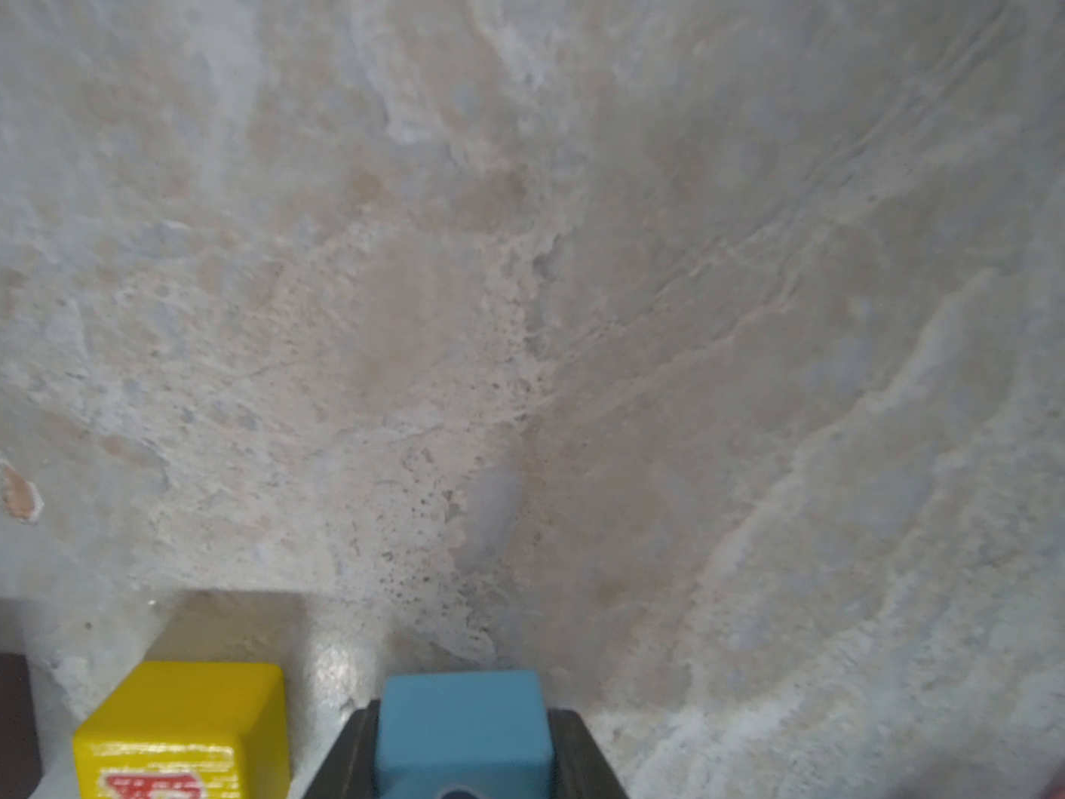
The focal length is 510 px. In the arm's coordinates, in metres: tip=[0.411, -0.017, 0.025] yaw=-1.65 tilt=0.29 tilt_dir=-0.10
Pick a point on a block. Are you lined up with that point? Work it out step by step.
Block: at (459, 756)
Spot straight below the gripper: (466, 734)
Gap right in the picture ≈ -0.001 m
Gap up in the picture ≈ 0.005 m (measured parallel to the ground, though from here the point appears below the landing spot)
Picture right, in the arm's axes = (cos(yaw), sin(yaw)) = (cos(-1.65), sin(-1.65)) = (-0.079, -0.997)
Picture up, in the arm's axes = (-sin(yaw), cos(yaw)) = (0.997, -0.079)
Move = gap right × picture right + gap up × picture up = -0.001 × (-0.079, -0.997) + 0.005 × (0.997, -0.079) = (0.005, 0.001) m
Target = tip + move = (0.411, -0.017) + (0.005, 0.001) = (0.416, -0.016) m
Length of the move = √(0.005² + 0.001²) = 0.005 m
Lined up (within 0.02 m)? 0.005 < 0.02, so yes
